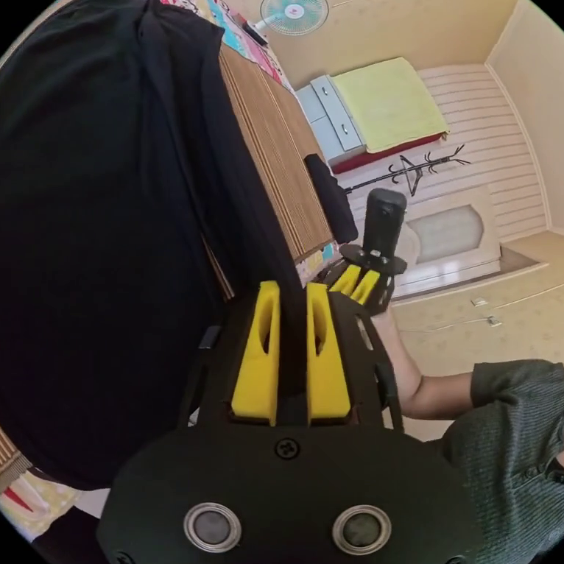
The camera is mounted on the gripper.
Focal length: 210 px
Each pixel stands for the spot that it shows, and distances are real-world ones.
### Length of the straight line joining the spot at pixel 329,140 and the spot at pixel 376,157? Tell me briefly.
My estimate is 0.79m.

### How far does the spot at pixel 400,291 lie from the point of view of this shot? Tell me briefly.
It's roughly 3.17m from the lens.

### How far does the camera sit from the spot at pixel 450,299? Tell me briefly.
1.69m from the camera.

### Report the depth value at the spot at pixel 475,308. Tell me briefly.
It's 1.34m away.

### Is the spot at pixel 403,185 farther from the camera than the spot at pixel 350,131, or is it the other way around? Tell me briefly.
The spot at pixel 403,185 is more distant.

